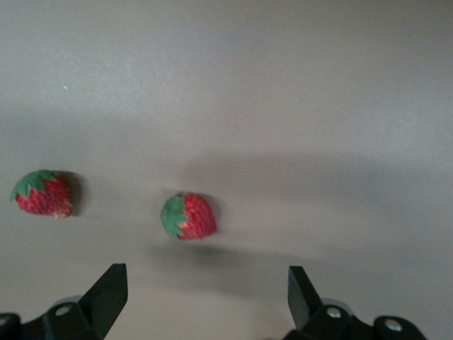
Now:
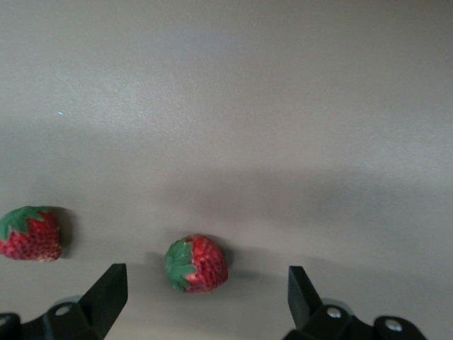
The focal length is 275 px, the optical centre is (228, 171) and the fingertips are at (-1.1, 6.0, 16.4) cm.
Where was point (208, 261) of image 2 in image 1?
[198, 212]
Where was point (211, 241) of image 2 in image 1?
[202, 198]
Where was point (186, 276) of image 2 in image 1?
[179, 224]
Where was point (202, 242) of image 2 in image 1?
[192, 197]
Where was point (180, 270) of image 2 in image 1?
[174, 219]
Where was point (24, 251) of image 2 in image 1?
[42, 206]
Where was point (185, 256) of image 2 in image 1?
[178, 208]
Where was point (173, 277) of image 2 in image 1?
[168, 225]
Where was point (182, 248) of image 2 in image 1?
[175, 201]
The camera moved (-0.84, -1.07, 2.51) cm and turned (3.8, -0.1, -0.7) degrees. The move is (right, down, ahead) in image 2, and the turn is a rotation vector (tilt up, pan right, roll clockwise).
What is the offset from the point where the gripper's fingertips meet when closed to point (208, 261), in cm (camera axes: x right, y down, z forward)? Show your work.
Same point in image 1: (198, 212)
Lens distortion: small
Without the rotation = (198, 212) rotated by (-3.8, 0.1, 0.7) degrees = (198, 230)
Parallax in y = 230 - 261 = -31 px
Pixels from centre = 230 - 171 = 59 px
Depth = (focal length * move down - pixels from centre * move ahead) / parallax = (275 * (-1.07) - 59 * 2.51) / (-31) = (-294.25 - 148.09) / (-31) = -442.34 / (-31) = 14.3 cm
Right of the camera = (x - centre x) * depth / focal length = (208 - 228) * 14.3 / 275 = -1.0 cm
Down from the camera = (y - centre y) * depth / focal length = (261 - 171) * 14.3 / 275 = 4.7 cm
From the fingertips = (right, down, depth) - fingertips = (-1.0, 4.7, 14.3) - (-1.1, 6.0, 16.4) = (0.1, -1.3, -2.1) cm
Is that point where the fingertips would close? maybe
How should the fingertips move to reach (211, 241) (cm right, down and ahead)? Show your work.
Same point in image 1: (202, 198)
Lens distortion: small
Without the rotation = (202, 198) rotated by (-3.8, 0.1, 0.7) degrees = (202, 216)
Parallax in y = 216 - 241 = -25 px
Pixels from centre = 216 - 171 = 45 px
Depth = (focal length * move down - pixels from centre * move ahead) / parallax = (275 * (-1.07) - 45 * 2.51) / (-25) = (-294.25 - 112.95) / (-25) = -407.2 / (-25) = 16.3 cm
Right of the camera = (x - centre x) * depth / focal length = (211 - 228) * 16.3 / 275 = -1.0 cm
Down from the camera = (y - centre y) * depth / focal length = (241 - 171) * 16.3 / 275 = 4.1 cm
From the fingertips = (right, down, depth) - fingertips = (-1.0, 4.1, 16.3) - (-1.1, 6.0, 16.4) = (0.1, -1.9, -0.1) cm
Is that point where the fingertips would close? maybe
